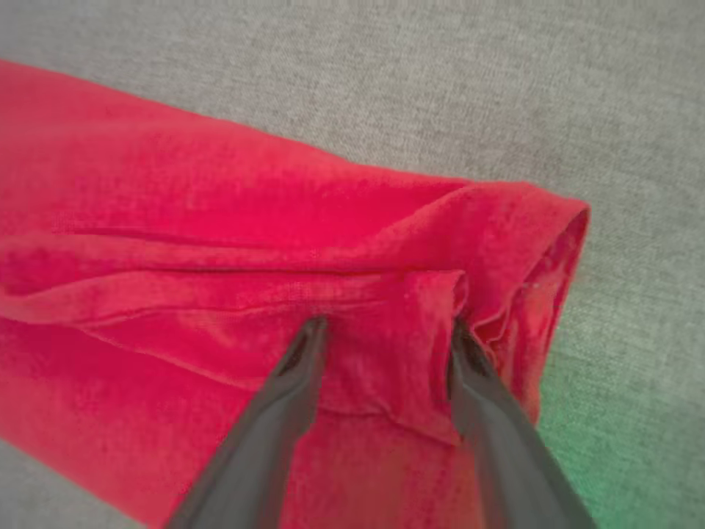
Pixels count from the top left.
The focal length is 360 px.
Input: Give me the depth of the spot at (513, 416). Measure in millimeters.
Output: Maybe 70 mm.
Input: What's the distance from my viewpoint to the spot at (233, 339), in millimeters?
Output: Its depth is about 109 mm.
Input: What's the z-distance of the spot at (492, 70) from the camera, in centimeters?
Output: Close to 11.1 cm.
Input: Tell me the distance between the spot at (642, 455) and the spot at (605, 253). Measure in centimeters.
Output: It's about 5.4 cm.
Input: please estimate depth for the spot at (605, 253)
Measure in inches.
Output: Close to 3.8 in.
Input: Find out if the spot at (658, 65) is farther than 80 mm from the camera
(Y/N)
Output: Y.
